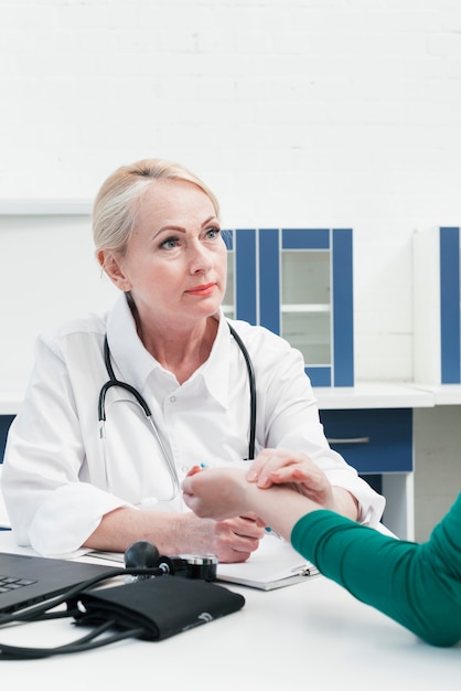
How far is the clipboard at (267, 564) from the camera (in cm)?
103.4
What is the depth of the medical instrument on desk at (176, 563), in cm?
96.6
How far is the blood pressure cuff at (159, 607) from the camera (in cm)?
80.5
